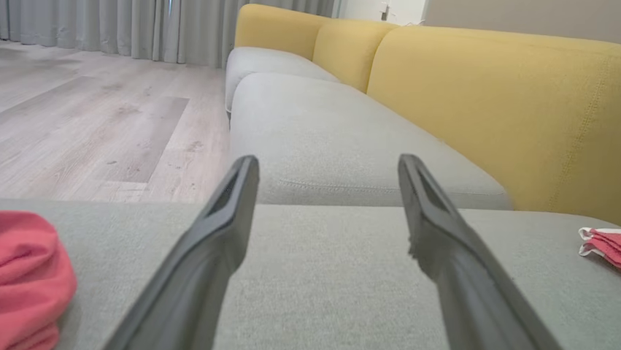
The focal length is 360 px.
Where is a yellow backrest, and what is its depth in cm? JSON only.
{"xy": [557, 109], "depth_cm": 73.6}
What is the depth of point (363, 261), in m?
0.346
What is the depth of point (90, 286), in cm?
25.8
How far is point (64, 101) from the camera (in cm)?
175.9
